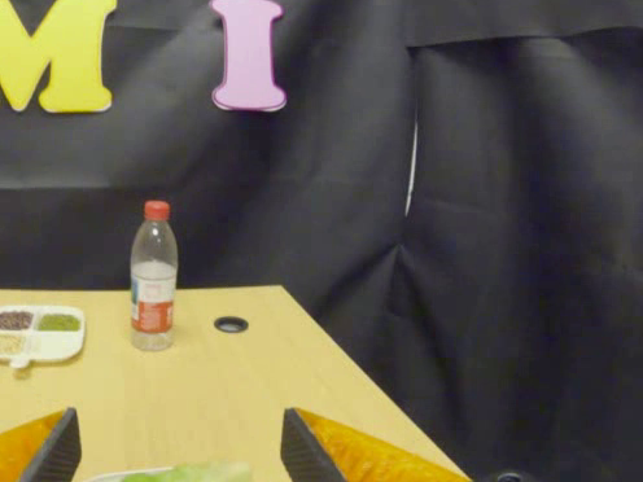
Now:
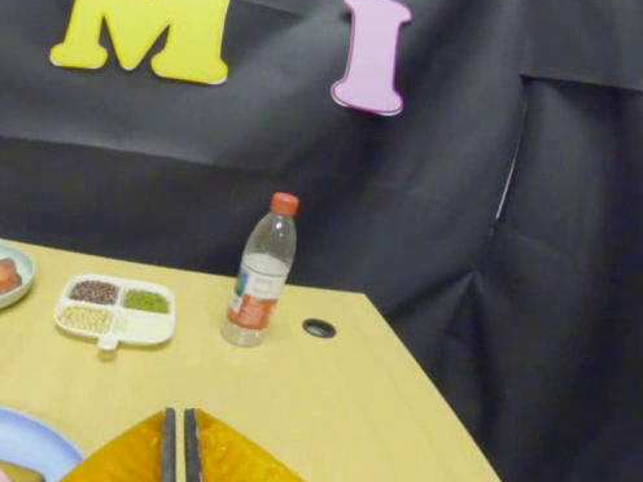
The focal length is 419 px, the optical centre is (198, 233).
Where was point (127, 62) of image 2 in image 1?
[17, 103]
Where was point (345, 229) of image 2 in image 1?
[257, 228]
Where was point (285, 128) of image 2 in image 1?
[175, 141]
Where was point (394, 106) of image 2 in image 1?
[278, 101]
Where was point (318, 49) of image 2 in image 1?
[195, 60]
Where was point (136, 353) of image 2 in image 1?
[49, 368]
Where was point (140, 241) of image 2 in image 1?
[59, 269]
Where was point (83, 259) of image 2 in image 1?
[0, 294]
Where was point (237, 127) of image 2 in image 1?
[129, 148]
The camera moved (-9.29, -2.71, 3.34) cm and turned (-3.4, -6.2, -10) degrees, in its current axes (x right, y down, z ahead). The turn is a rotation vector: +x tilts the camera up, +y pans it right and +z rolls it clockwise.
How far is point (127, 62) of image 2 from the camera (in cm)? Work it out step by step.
Same point in image 1: (17, 103)
Lens distortion: too large to triangulate
Depth: about 75.3 cm
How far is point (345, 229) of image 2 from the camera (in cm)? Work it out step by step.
Same point in image 1: (257, 228)
Lens distortion: too large to triangulate
Depth: about 90.1 cm
